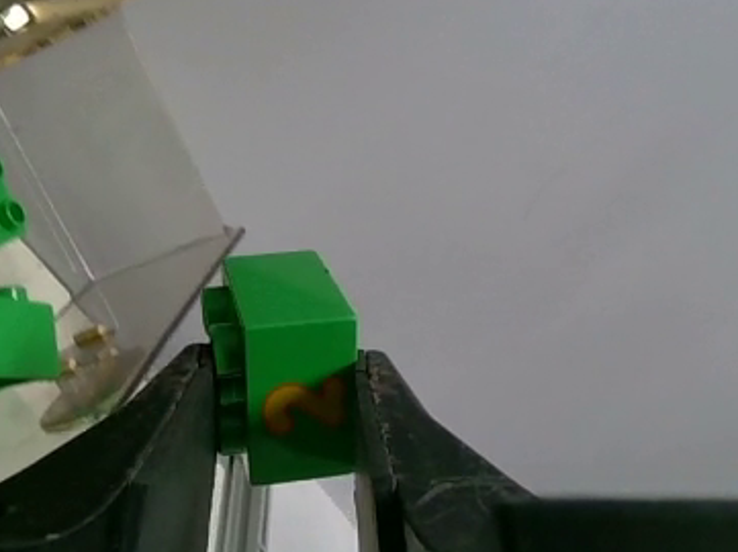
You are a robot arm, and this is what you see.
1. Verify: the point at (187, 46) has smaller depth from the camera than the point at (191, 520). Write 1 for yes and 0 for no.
0
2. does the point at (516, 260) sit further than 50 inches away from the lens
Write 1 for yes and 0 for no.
0
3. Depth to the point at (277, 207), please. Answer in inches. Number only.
18.3
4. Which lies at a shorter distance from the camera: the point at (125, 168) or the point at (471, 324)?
point at (125, 168)
